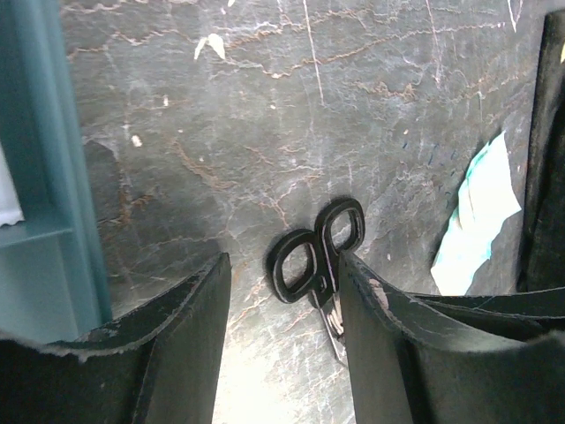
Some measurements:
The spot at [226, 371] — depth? 16.9cm, roughly.
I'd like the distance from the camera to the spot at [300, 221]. Around 17.5cm.
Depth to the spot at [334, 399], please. Approximately 23.3cm.
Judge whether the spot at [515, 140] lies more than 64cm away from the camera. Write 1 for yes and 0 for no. 0
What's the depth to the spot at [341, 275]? Close to 13.4cm.
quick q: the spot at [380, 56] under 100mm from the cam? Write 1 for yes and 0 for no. 0
